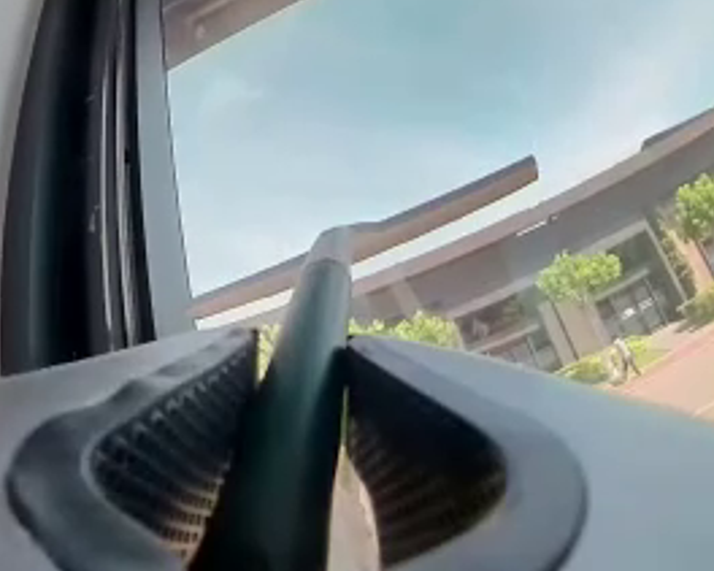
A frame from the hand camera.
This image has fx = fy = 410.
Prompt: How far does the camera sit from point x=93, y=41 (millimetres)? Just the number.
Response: 301

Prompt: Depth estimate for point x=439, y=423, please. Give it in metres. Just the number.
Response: 0.090

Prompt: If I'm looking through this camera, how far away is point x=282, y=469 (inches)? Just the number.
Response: 3.9

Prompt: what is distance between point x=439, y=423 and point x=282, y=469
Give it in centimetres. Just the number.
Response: 3.8

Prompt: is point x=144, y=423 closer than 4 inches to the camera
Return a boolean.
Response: True

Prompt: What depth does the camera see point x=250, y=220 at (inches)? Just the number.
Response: 14.5

